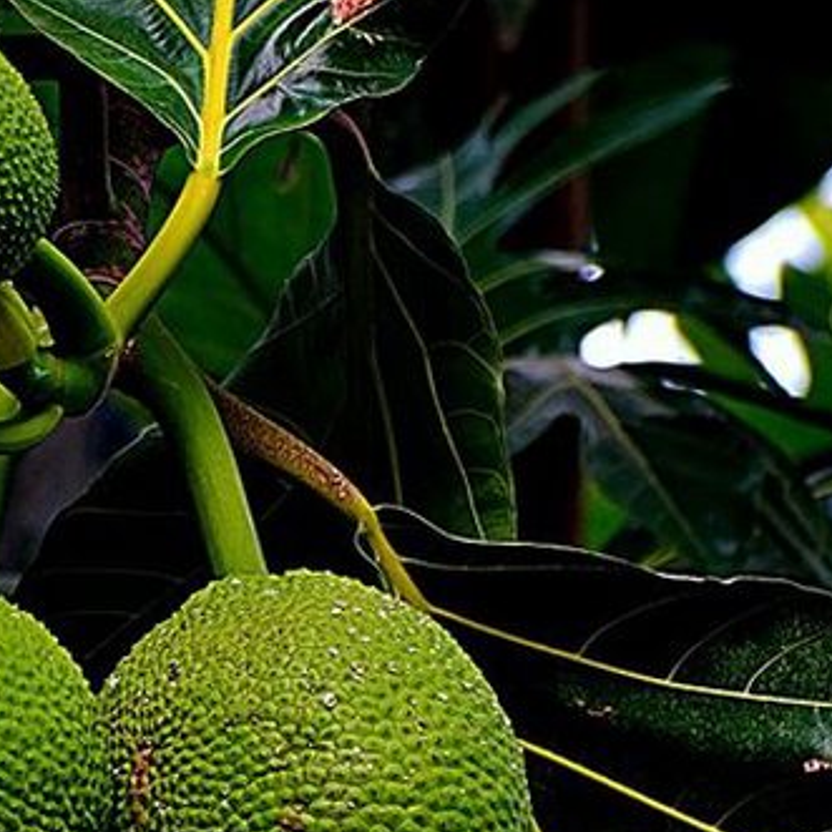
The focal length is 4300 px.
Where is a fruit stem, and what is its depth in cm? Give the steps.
Location: (197, 451)
Edge pixels: (144, 325), (247, 571)
Size in the image = sqrt((247 - 144)**2 + (571 - 325)**2) = 267 px
Physical size ~ 8.6 cm
Depth = focal length * physical size / size in the image = 4300 * 8.6 / 267 = 138.5 cm
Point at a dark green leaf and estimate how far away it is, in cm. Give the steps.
Location: (393, 358)
Edge pixels: (330, 136), (458, 534)
Size in the image = sqrt((458 - 330)**2 + (534 - 136)**2) = 418 px
Physical size ~ 15.0 cm
Depth = focal length * physical size / size in the image = 4300 * 15.0 / 418 = 154.3 cm
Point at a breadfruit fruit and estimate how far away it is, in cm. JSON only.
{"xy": [315, 820], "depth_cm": 125.4}
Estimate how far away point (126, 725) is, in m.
1.298
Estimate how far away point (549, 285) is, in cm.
209.1
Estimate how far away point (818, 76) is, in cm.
248.0
